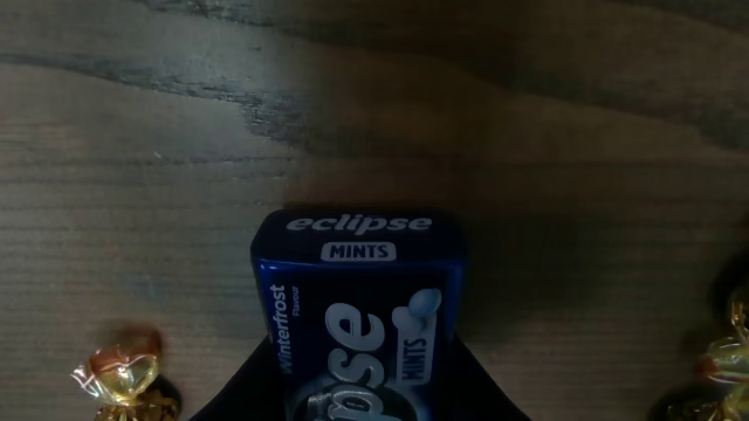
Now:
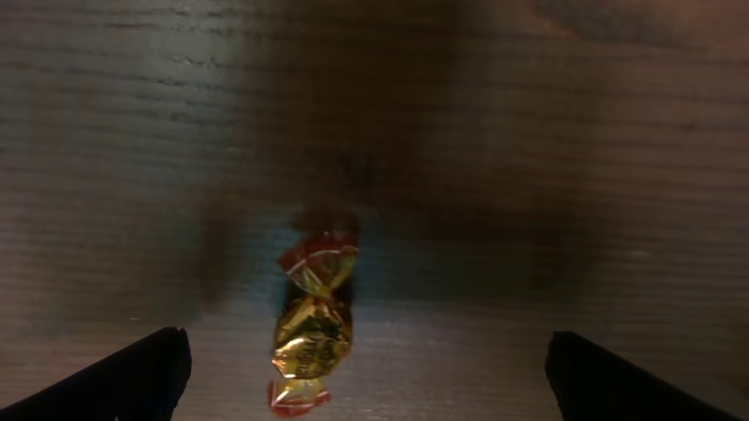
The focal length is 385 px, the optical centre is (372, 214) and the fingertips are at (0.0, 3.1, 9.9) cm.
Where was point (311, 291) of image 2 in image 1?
[109, 402]
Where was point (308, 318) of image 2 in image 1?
out of view
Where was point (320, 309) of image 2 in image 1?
[117, 419]
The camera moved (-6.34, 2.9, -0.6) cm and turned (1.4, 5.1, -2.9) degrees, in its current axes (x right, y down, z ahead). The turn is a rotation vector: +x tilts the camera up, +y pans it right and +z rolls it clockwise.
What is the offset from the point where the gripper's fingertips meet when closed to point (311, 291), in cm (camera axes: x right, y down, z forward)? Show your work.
Same point in image 1: (109, 402)
Lens distortion: small
With the camera's turn undone = (109, 402) rotated by (-1.4, -5.1, 2.9) degrees = (41, 412)
Parallax in x = 41 - 311 = -270 px
Pixels from centre = 41 - 372 = -331 px
Depth = (focal length · move right - pixels from centre · move ahead) / parallax = (385 · (-6.34) - (-331) · (-0.6)) / (-270) = (-2440.9 - 198.6) / (-270) = -2639.5 / (-270) = 9.8 cm
Right of the camera = (x - centre x) · depth / focal length = (311 - 372) · 9.8 / 385 = -1.6 cm
Down from the camera = (y - centre y) · depth / focal length = (291 - 214) · 9.8 / 385 = 2.0 cm
Offset = (right, down, depth) - fingertips = (-1.6, 2.0, 9.8) - (0.0, 3.1, 9.9) = (-1.6, -1.1, -0.1) cm
Would closing now pinch that exact spot? yes
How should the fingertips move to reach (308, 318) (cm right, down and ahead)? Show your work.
Same point in image 1: out of view, so can't triangulate
Estimated depth ≈ 9.8 cm
Right of the camera = (x - centre x) · depth / focal length = (308 - 372) · 9.8 / 385 = -1.6 cm
Down from the camera = (y - centre y) · depth / focal length = (318 - 214) · 9.8 / 385 = 2.6 cm
Offset = (right, down, depth) - fingertips = (-1.6, 2.6, 9.8) - (0.0, 3.1, 9.9) = (-1.6, -0.5, -0.1) cm
Would closing now pinch that exact spot? yes
